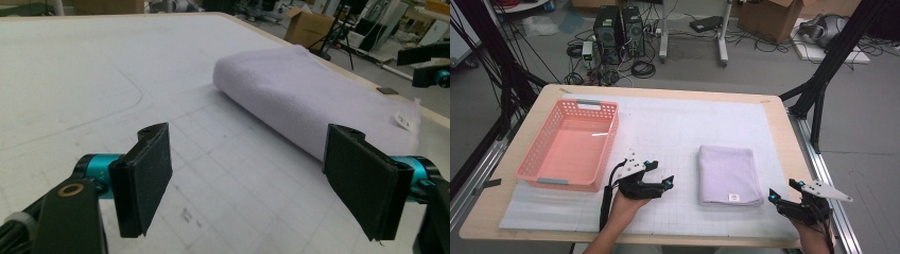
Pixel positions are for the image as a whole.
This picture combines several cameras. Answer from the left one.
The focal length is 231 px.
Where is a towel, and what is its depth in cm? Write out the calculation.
Location: (312, 106)
Endpoints: (216, 61), (415, 150)
Size in pixels = √((415 − 216)² + (150 − 61)²) = 218 px
True size ≈ 19.4 cm
Distance = focal length × true size ÷ size in pixels = 231 × 19.4 ÷ 218 = 20.6 cm
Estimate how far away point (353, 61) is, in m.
2.692
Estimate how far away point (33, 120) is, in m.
0.174
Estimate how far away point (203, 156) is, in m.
0.185
